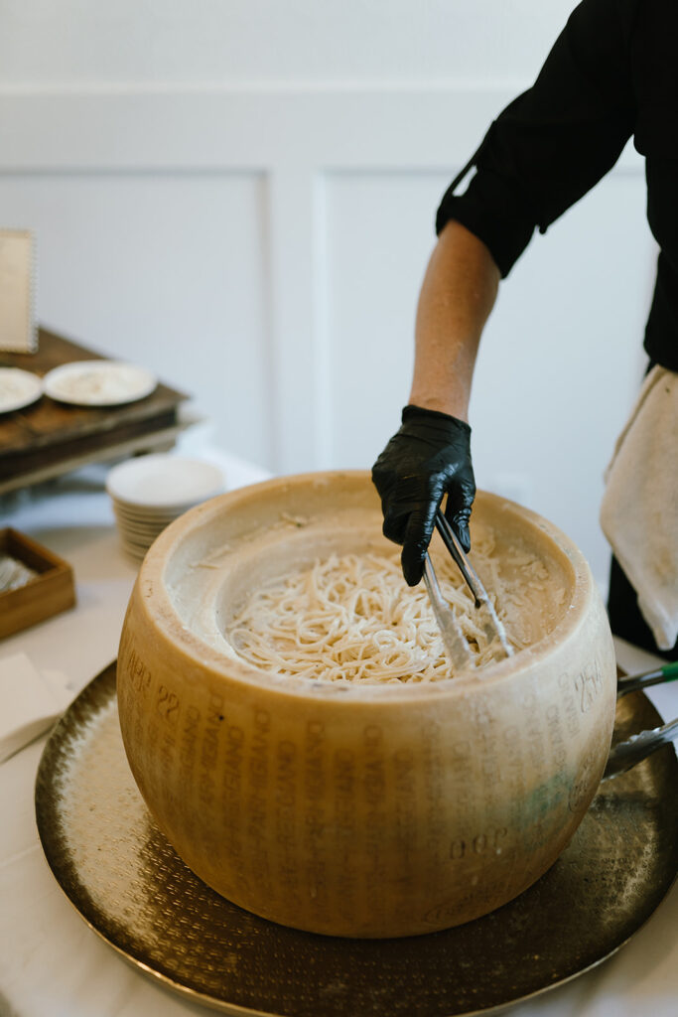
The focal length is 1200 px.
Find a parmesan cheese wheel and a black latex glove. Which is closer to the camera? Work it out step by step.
Parmesan cheese wheel: at (362, 748), depth ≈ 91.9 cm
Black latex glove: at (425, 483), depth ≈ 114.3 cm
Depths: 91.9 < 114.3
Closer: parmesan cheese wheel
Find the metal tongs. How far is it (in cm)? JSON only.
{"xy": [478, 600], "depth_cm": 104.5}
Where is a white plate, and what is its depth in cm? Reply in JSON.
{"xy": [164, 481], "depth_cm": 169.7}
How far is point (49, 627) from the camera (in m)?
1.478
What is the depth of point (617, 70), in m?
1.279
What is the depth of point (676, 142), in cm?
123.0
